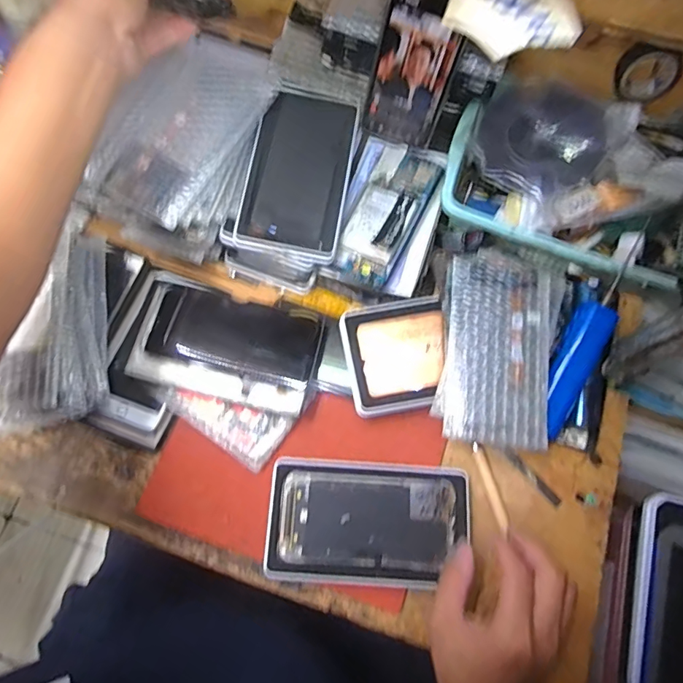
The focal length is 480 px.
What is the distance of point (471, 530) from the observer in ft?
1.454

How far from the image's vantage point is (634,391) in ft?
1.963

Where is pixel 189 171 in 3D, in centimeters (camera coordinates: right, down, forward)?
(-14.2, -15.8, 44.6)

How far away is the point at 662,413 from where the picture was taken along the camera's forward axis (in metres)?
0.586

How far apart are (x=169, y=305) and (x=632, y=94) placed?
0.512 metres

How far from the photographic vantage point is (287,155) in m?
0.496

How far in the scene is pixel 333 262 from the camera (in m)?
0.488

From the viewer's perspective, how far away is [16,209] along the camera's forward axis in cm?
30.6

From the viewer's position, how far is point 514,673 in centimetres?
33.2

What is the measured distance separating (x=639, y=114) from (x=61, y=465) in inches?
26.85

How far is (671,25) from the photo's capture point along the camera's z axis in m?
0.132

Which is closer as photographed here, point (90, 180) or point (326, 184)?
point (90, 180)

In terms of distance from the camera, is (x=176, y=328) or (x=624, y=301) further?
(x=624, y=301)

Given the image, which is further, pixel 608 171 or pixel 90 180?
pixel 608 171

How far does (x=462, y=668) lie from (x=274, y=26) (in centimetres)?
66.7

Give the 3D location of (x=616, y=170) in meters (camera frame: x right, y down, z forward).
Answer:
(0.280, -0.174, 0.488)

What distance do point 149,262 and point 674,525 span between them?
22.77 inches

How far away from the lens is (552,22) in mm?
136

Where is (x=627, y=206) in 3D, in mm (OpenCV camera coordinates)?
(280, -132, 470)

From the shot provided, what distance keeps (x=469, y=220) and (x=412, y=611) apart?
372mm

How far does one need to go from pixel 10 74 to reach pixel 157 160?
14.4 centimetres
